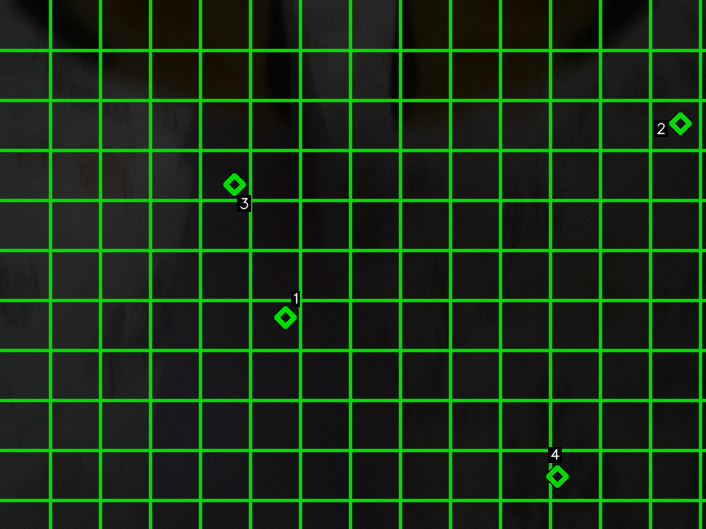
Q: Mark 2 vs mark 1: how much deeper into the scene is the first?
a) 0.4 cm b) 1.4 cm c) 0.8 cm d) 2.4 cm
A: d
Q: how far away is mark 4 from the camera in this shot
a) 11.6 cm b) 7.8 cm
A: a
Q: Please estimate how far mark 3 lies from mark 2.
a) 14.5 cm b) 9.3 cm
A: a
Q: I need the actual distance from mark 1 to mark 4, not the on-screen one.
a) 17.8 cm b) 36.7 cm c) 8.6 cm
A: c
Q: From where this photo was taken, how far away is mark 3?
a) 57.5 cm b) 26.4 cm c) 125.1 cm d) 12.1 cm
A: d
